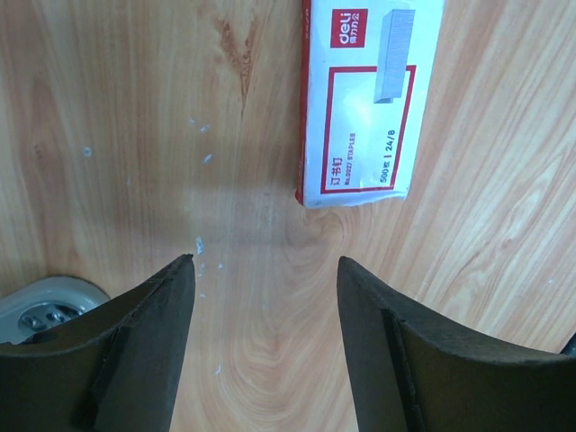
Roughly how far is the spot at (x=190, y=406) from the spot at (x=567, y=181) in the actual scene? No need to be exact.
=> distance from the spot at (x=190, y=406) to the spot at (x=567, y=181) is roughly 213mm
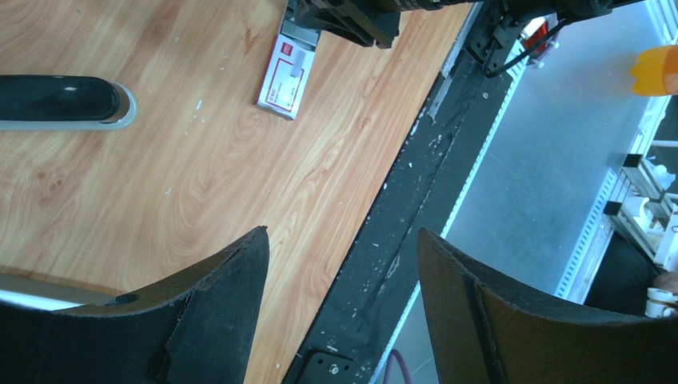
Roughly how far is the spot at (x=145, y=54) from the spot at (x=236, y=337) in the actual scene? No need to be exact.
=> distance from the spot at (x=145, y=54) to the spot at (x=236, y=337) is roughly 262mm
